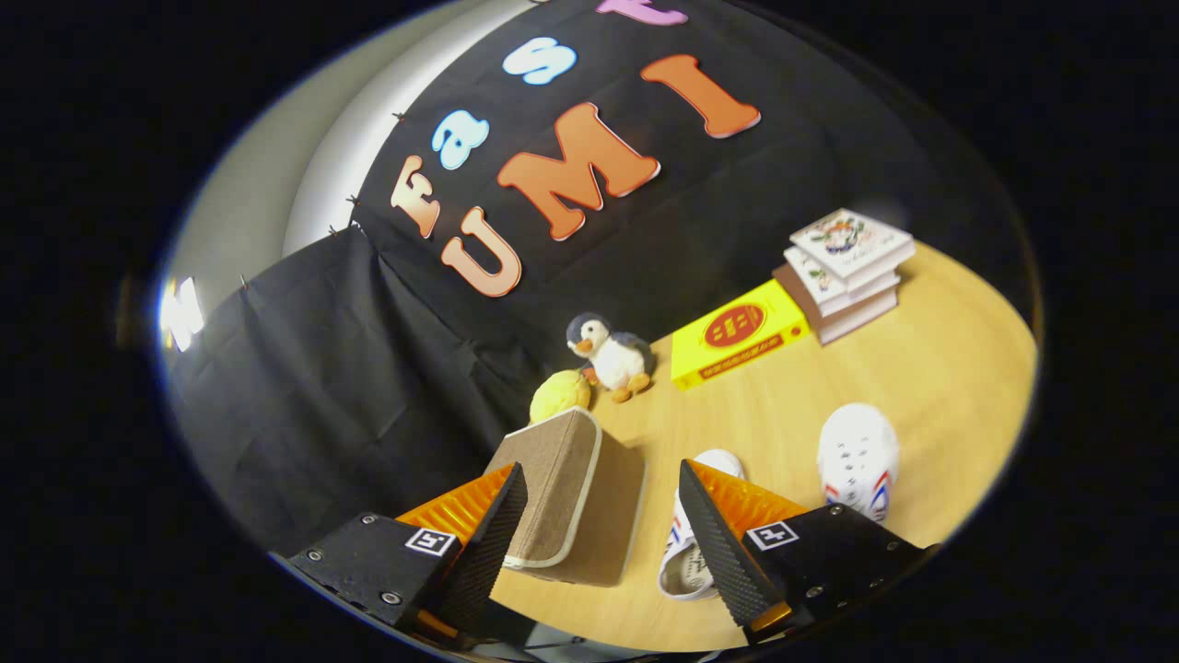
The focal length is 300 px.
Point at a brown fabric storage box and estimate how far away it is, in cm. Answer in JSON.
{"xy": [583, 471], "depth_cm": 33.1}
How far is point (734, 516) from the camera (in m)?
0.084
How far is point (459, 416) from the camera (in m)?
1.079
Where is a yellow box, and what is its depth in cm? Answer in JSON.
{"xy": [755, 325], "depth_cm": 49.6}
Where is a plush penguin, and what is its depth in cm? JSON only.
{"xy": [615, 351], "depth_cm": 63.8}
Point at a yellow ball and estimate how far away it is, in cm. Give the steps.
Pixel: (563, 392)
Opposite edges: (533, 401), (587, 384)
Size in the image = √((587 − 533)² + (401 − 384)²) = 57 px
True size ≈ 13.6 cm
Distance from the camera = focal length × true size / size in the image = 300 × 13.6 / 57 = 71.6 cm
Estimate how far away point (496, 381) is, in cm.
117.3
